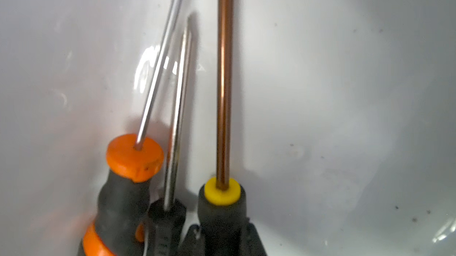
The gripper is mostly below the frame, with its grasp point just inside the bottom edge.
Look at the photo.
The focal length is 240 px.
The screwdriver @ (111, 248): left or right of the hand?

Left

